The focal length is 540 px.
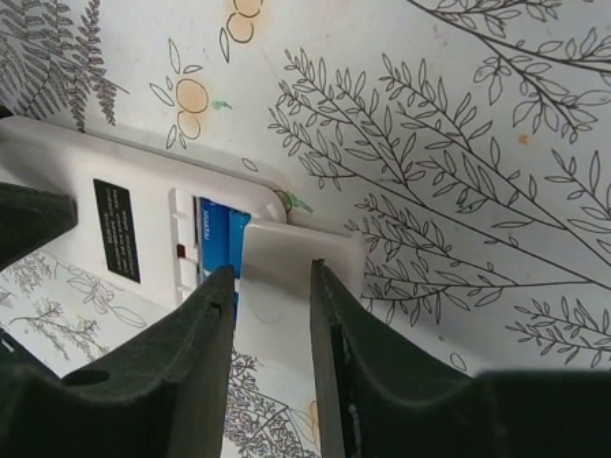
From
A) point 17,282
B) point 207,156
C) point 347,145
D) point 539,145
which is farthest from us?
point 17,282

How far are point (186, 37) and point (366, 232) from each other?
7.8 centimetres

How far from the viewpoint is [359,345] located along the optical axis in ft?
0.300

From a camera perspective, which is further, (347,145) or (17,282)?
(17,282)

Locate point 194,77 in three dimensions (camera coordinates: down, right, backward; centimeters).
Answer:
(-4.6, -3.4, -16.0)

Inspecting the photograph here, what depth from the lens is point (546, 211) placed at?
126 millimetres

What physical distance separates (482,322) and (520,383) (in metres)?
0.117

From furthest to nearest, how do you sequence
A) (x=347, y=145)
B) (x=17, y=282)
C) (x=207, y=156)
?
(x=17, y=282) → (x=207, y=156) → (x=347, y=145)

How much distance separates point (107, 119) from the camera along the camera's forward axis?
0.188m

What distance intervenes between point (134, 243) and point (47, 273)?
0.102 m

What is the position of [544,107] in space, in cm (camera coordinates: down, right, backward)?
(-2.6, 5.1, -11.7)

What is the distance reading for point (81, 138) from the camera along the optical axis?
7.26 inches

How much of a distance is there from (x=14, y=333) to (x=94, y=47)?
198mm

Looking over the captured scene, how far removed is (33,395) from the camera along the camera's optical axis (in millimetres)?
35

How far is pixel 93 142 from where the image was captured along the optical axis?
0.183 metres

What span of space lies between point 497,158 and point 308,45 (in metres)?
0.055

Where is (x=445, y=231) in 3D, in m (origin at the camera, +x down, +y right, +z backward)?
(0.000, 0.036, -0.141)

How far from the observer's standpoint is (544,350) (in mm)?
141

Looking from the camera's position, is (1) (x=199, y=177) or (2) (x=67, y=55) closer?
(1) (x=199, y=177)

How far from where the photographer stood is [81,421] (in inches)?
1.70

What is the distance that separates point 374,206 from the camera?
0.485ft

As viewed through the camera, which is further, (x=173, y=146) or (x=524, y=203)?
(x=173, y=146)
